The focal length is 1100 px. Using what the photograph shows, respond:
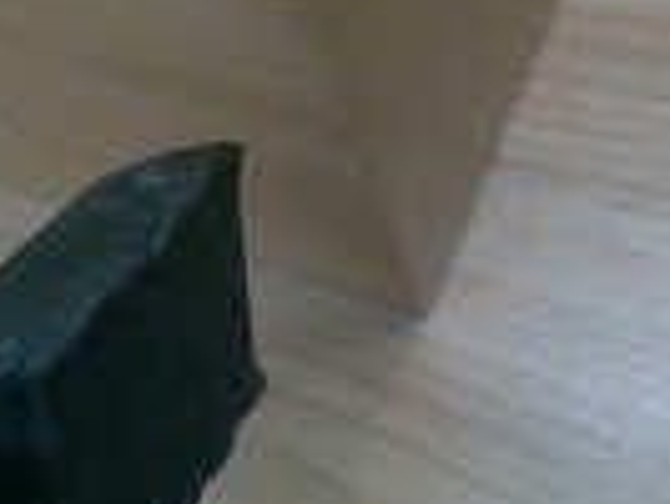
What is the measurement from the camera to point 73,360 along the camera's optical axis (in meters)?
0.068

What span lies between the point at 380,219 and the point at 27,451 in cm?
6.2

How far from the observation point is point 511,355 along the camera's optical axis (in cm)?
13.8

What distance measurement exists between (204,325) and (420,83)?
1.80 inches

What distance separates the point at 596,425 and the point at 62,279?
0.255 feet

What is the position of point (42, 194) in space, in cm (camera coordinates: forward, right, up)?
(16.1, -3.9, 0.8)

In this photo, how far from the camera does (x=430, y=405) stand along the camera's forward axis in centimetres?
13.8

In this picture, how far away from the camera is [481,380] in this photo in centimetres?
13.8

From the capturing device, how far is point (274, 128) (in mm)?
117

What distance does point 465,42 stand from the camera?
12.9 cm

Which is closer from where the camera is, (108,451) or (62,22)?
(108,451)

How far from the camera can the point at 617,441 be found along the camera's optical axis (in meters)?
0.130

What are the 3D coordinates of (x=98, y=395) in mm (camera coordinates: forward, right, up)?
(72, -14, -8)

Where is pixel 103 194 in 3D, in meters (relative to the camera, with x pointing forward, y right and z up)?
(0.084, -0.016, 0.004)

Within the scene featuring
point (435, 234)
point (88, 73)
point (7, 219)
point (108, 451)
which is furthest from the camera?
point (7, 219)

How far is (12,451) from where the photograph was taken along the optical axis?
2.64 inches

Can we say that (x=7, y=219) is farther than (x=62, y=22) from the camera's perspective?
Yes

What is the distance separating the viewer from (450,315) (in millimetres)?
143

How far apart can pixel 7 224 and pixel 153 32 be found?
62 millimetres

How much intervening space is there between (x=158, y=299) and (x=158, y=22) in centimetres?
3.9

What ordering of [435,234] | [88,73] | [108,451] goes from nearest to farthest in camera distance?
[108,451] < [88,73] < [435,234]

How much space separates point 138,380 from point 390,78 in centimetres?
4.8
